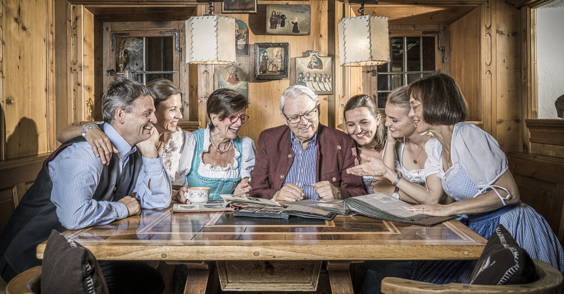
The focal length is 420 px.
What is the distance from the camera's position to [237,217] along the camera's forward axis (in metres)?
1.92

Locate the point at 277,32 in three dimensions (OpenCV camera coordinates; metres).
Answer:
(-0.05, -1.13, 4.13)

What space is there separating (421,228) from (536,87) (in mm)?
3155

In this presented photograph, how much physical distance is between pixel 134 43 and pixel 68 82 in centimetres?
80

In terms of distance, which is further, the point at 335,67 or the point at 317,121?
the point at 335,67

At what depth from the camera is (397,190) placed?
282cm

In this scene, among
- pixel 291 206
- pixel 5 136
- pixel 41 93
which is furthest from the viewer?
pixel 41 93

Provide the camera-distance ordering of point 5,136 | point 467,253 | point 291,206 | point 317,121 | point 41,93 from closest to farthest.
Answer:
1. point 467,253
2. point 291,206
3. point 317,121
4. point 5,136
5. point 41,93

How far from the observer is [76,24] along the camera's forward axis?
4.23 metres

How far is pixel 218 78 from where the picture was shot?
13.6 feet

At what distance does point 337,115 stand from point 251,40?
1148mm

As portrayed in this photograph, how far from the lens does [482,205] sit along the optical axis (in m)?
1.94

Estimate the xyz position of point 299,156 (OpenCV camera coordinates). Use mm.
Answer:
(118, 67, 2828)

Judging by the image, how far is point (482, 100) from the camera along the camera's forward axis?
4227mm

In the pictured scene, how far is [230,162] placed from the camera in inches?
117

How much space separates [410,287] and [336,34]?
341 cm

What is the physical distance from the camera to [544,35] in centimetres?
397

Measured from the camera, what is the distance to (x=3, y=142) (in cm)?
332

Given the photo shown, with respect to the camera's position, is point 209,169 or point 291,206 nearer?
point 291,206

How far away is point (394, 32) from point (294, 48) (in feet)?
4.04

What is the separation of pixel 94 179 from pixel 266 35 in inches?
106

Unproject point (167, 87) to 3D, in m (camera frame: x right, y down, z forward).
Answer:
(-0.80, -0.42, 2.93)

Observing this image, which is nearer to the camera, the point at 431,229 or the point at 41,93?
the point at 431,229
